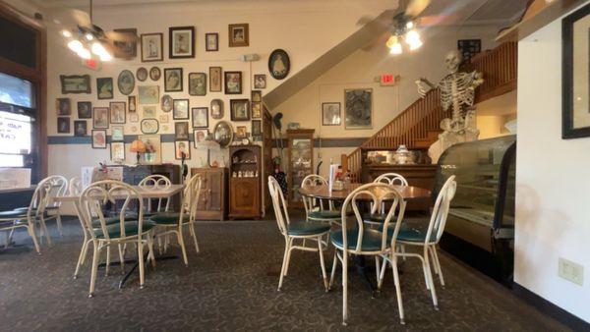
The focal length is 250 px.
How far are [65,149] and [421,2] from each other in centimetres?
721

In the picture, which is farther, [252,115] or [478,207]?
[252,115]

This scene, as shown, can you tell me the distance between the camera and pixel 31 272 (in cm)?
271

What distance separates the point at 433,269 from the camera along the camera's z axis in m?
2.65

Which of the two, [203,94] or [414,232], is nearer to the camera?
[414,232]

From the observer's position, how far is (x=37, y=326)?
1792 millimetres

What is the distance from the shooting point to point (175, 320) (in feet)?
6.07

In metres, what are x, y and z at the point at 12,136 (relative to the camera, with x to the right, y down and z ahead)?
(-5.47, -0.58, 4.93)

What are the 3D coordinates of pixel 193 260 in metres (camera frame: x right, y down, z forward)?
(-1.19, 1.11, 2.98)

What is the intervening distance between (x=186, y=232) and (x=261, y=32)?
4.21 metres

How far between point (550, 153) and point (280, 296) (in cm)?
237

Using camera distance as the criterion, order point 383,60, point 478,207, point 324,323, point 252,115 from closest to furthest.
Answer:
point 324,323
point 478,207
point 252,115
point 383,60

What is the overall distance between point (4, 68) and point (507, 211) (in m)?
8.05

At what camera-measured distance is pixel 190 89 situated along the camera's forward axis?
17.8 ft

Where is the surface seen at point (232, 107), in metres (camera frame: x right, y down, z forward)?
(-1.32, -1.24, 5.39)

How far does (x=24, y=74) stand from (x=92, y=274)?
17.5 feet

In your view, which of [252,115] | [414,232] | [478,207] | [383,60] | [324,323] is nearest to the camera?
[324,323]

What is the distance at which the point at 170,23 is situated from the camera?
5.42 metres

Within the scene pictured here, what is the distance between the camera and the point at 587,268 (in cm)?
164

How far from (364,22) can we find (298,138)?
284 centimetres

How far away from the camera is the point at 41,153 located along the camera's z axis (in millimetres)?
5426

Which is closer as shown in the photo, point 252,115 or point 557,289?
point 557,289

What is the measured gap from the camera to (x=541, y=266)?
1.96 meters
